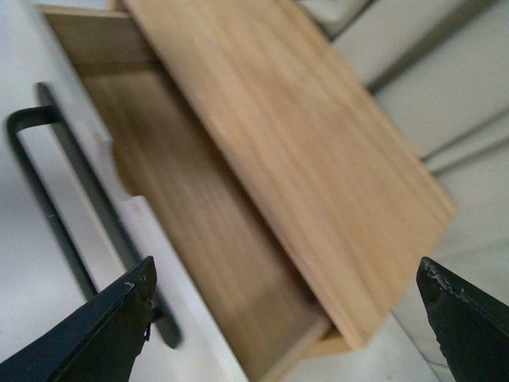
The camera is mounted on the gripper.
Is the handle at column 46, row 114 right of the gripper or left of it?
left
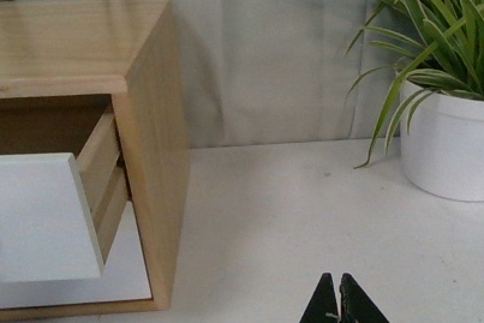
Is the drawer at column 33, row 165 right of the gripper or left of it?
left
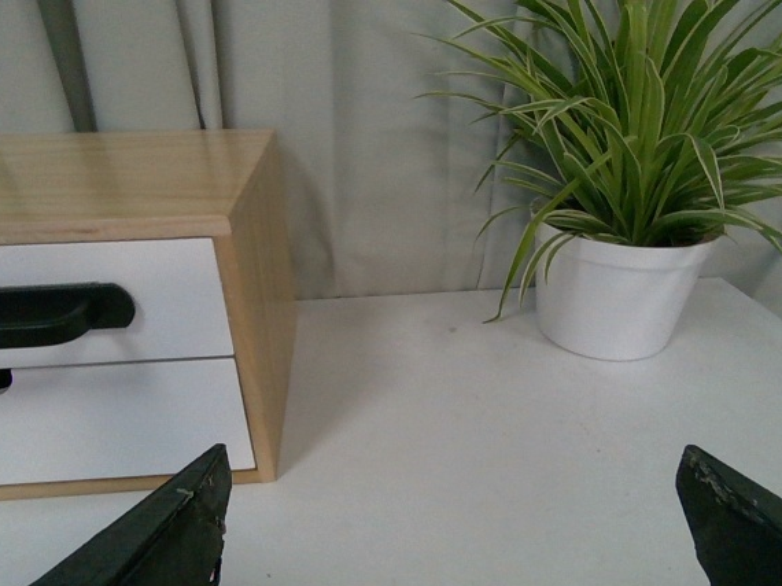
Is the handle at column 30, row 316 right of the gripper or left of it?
left
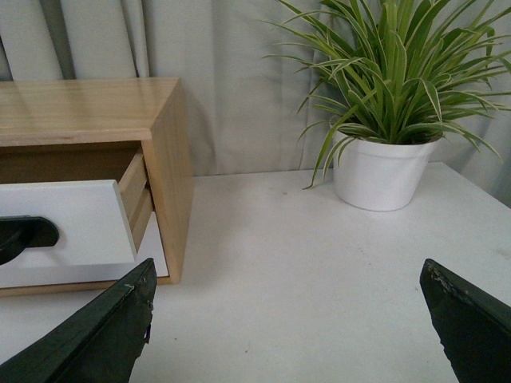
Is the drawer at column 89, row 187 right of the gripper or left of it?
left
